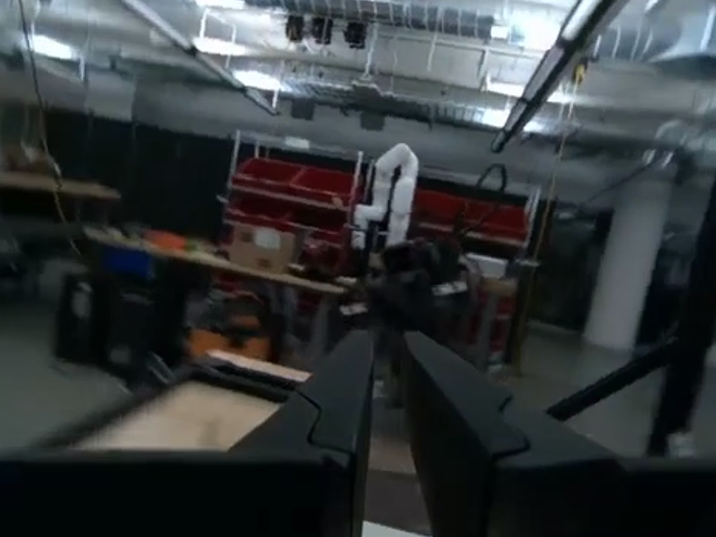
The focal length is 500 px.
The point at (618, 243) sits 4.23 metres from the camera.
Between the point at (90, 63) and the point at (140, 410), the more distant from the lens is the point at (90, 63).
For the point at (28, 368) versus the point at (354, 396), closer to the camera is the point at (354, 396).
Looking at the point at (328, 430) and the point at (51, 130), what sits nearer the lens is the point at (328, 430).
The actual distance between the point at (28, 368) and the point at (618, 243) is close to 4.36 metres.
